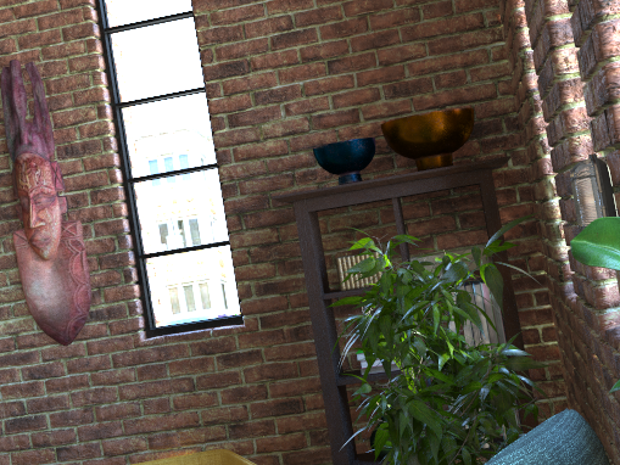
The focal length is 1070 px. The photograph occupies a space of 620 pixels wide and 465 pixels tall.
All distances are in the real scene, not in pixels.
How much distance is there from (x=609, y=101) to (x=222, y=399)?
8.87 ft

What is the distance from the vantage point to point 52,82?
13.9ft

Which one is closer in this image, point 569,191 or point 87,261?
point 569,191

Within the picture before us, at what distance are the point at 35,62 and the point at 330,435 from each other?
1.88 meters

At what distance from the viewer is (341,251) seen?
4.08 m

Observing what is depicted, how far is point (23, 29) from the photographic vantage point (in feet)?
13.9

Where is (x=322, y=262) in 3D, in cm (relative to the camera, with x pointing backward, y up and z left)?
(-389, -11, -4)

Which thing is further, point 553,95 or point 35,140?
point 35,140

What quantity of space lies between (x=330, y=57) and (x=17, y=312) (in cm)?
160

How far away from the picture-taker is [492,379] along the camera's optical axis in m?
2.75

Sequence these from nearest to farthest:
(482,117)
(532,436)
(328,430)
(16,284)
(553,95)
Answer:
1. (532,436)
2. (553,95)
3. (328,430)
4. (482,117)
5. (16,284)

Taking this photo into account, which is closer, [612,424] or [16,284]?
[612,424]

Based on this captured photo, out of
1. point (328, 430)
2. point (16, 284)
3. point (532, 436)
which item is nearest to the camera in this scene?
point (532, 436)

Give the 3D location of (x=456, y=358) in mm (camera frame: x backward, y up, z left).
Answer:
(-3180, -366, -425)

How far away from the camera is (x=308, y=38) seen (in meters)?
4.07

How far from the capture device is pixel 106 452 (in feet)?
13.8

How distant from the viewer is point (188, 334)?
4.17 m

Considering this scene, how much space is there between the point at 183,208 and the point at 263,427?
0.92 meters

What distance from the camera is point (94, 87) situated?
13.8ft

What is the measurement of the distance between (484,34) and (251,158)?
0.99 meters

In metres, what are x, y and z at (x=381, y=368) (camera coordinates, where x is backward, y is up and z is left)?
(-3.78, -0.47, -0.25)

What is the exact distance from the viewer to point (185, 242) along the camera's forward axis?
14.1 ft

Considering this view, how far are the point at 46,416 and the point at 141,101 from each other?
1.31m
